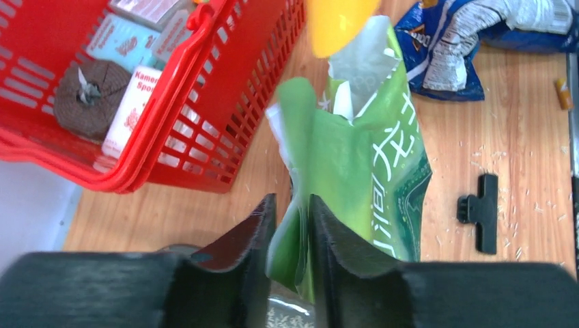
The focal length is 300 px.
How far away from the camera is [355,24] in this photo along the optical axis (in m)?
0.157

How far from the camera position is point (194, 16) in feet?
0.725

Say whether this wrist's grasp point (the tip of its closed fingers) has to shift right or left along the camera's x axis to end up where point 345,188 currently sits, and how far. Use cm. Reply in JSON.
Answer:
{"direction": "right", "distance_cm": 3.5}

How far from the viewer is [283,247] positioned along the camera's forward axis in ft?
0.397

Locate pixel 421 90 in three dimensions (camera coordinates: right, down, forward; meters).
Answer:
(0.170, -0.102, 0.395)

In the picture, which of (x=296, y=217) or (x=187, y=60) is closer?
(x=296, y=217)

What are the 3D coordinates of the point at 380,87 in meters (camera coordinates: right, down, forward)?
(0.063, -0.059, 0.217)

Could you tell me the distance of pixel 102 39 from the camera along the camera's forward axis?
1.396 feet

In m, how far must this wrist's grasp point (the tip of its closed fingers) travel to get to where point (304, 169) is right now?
0.017

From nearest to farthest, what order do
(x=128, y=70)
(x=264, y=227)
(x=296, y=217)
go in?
(x=264, y=227), (x=296, y=217), (x=128, y=70)

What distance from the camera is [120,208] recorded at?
46.7 centimetres

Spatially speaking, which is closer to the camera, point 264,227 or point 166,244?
point 264,227

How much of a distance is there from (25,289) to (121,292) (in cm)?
1.0

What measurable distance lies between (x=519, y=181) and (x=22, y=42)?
25.78 inches

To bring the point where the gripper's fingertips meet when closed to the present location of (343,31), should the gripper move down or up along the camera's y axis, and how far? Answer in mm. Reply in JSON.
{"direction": "up", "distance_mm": 89}

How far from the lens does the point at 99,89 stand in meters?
0.382

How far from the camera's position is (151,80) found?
338 millimetres

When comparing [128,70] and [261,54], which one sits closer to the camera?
[261,54]

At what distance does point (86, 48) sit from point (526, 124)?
63.2cm

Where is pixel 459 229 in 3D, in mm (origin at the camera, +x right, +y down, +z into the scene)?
(210, 80, 374)

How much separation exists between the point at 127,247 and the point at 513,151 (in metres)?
0.567

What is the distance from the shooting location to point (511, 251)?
35.7 cm

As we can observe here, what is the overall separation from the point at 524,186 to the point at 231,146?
1.241 feet

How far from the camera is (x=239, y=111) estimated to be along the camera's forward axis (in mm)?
376

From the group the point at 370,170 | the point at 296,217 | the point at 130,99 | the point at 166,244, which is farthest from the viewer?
the point at 166,244

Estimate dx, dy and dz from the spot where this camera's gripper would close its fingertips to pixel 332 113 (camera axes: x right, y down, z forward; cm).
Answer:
(2.9, -5.7, 6.8)

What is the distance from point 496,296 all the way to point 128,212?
1.708 ft
